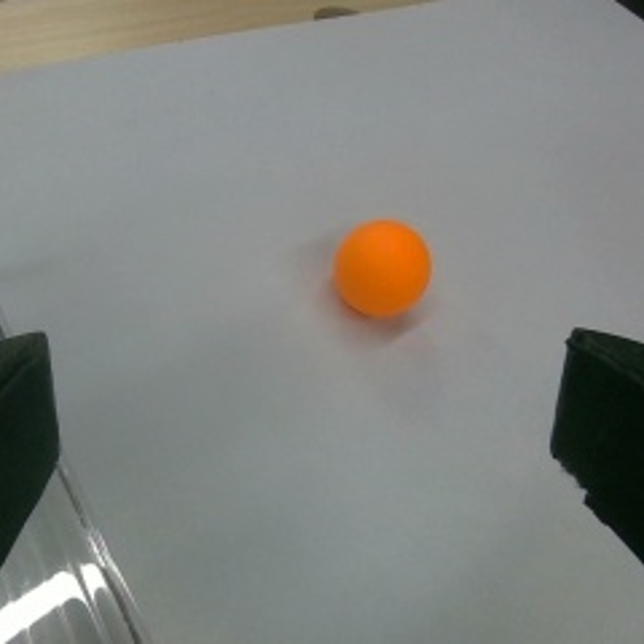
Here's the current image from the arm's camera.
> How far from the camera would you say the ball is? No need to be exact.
The depth is 9 in.
